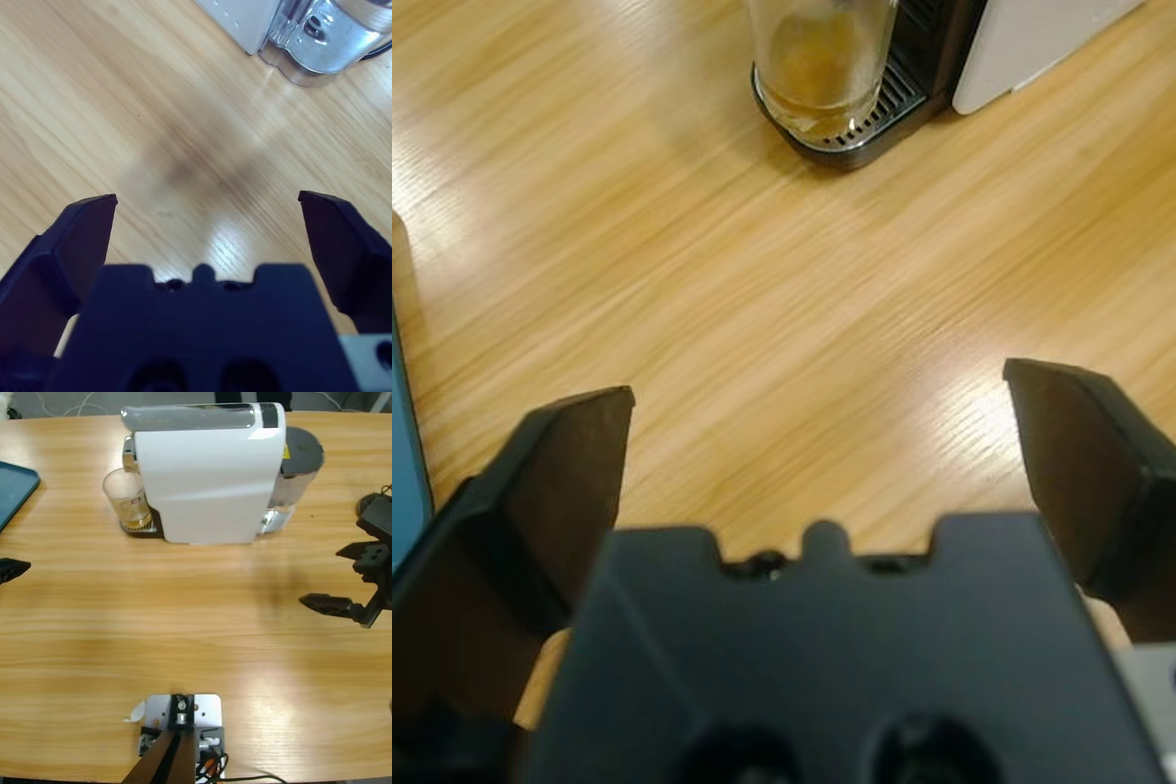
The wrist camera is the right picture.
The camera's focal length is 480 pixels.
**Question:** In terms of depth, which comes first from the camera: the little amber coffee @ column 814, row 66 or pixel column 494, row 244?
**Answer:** The little amber coffee @ column 814, row 66 is nearer the lens.

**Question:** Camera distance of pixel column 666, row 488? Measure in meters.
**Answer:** Estimated at 0.262 meters.

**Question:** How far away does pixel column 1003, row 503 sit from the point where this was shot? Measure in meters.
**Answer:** 0.251 meters from the camera.

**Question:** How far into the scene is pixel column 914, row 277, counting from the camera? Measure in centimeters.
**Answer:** 28.0 centimeters, roughly.

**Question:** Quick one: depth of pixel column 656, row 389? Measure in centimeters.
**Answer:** Somewhere near 27.3 centimeters.

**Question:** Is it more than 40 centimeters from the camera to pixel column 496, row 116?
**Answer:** No

